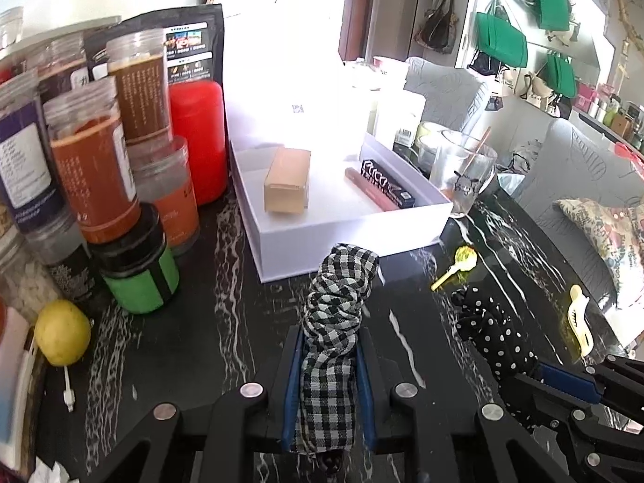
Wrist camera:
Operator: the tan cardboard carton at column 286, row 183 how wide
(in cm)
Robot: 4.8
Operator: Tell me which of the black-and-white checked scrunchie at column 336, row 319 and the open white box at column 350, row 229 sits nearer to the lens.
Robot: black-and-white checked scrunchie
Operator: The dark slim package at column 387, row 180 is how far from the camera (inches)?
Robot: 15.0
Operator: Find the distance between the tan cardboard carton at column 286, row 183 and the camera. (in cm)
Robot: 29.8
